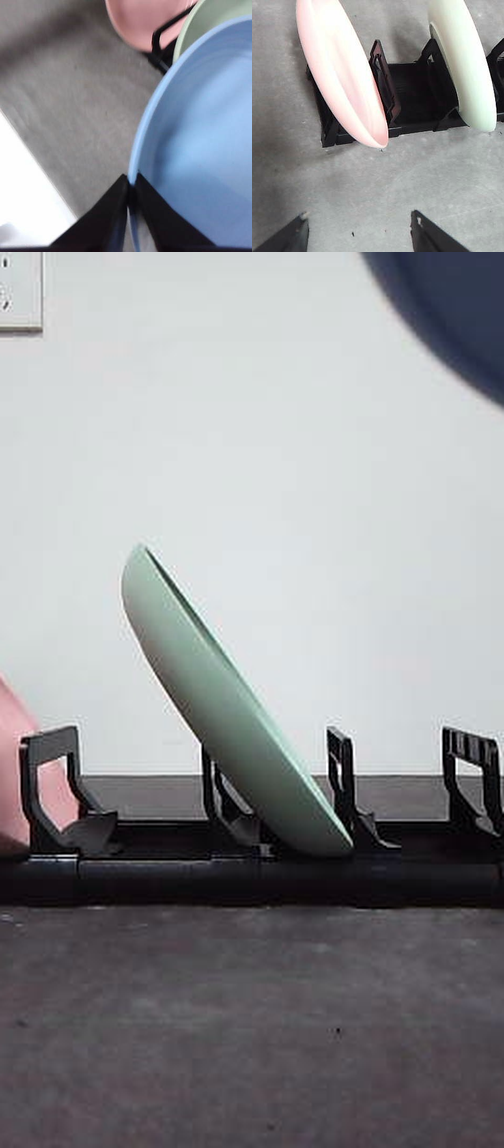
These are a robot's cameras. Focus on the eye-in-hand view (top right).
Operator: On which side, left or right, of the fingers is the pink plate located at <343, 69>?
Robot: left
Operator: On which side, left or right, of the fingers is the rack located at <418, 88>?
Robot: right
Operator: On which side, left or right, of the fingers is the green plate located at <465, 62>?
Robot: right
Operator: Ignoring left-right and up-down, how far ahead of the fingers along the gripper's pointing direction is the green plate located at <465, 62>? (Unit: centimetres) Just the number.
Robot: 20.7
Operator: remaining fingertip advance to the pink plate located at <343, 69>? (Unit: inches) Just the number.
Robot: 9.4
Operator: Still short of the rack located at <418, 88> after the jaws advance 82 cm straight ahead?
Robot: No
